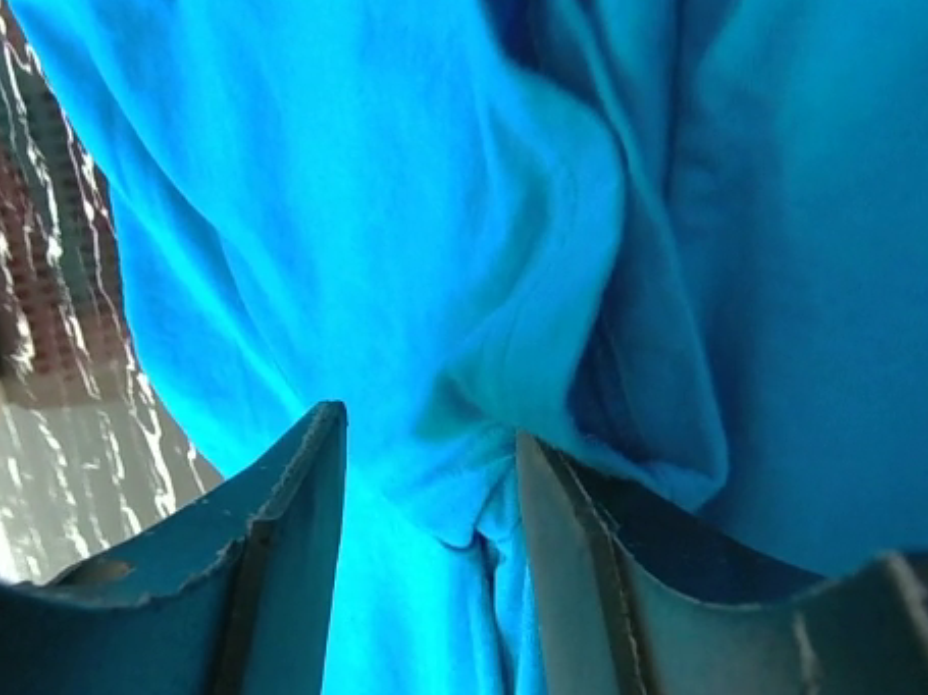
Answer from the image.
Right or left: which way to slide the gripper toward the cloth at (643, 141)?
right
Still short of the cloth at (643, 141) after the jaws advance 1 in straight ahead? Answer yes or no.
no
